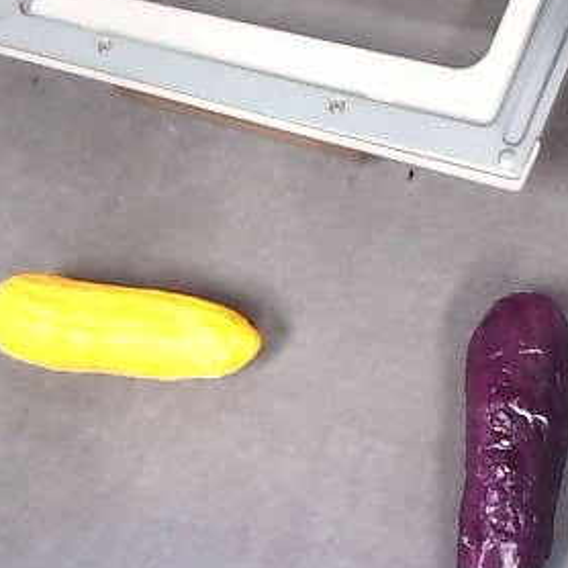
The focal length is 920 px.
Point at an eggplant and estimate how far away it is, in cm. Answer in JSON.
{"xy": [524, 368], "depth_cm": 34.6}
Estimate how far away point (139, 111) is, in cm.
46.5
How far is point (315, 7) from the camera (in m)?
0.44
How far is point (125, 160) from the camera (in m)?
0.46
